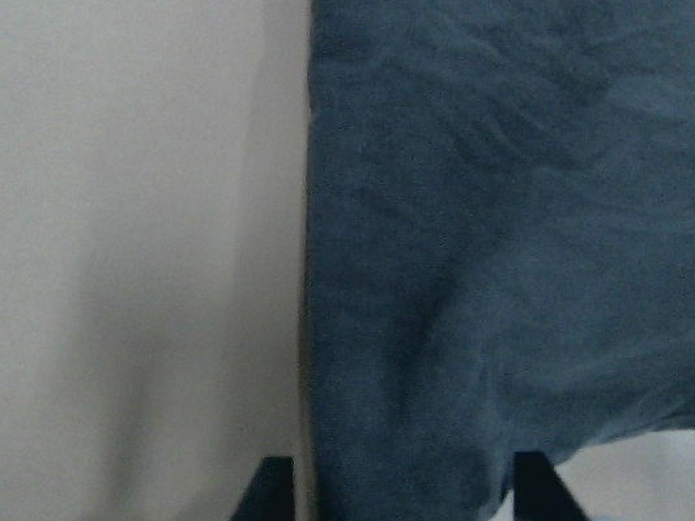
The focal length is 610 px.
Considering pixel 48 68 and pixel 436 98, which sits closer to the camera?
pixel 48 68

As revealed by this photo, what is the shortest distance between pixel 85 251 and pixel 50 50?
4.9 cm

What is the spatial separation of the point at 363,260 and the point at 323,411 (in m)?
0.044

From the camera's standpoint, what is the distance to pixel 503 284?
19.3 cm

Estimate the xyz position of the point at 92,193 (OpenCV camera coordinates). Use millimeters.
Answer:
(-62, -16, 149)

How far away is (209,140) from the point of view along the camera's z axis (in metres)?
0.163

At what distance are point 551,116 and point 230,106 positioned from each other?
0.114 m

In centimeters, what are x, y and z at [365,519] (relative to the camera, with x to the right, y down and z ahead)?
(0.5, 6.8, 16.0)

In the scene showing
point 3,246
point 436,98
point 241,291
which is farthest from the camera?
point 436,98

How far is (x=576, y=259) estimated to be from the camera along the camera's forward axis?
0.209m

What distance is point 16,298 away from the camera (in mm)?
140

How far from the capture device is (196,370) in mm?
157

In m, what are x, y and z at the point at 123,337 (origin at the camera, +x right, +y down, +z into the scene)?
(-0.055, 0.019, 0.150)

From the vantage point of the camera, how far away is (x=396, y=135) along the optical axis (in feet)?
0.605

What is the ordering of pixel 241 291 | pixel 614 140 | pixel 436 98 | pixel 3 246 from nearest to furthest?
pixel 3 246 → pixel 241 291 → pixel 436 98 → pixel 614 140

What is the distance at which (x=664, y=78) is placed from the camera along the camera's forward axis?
0.232 meters

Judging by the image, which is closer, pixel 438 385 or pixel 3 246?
pixel 3 246

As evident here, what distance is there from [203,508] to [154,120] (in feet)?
0.328

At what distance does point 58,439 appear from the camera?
14.1 cm

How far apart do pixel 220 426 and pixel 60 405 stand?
0.039m

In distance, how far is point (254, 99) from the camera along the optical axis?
0.170 m

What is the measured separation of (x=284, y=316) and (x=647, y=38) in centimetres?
17.7

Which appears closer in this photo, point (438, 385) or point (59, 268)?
point (59, 268)
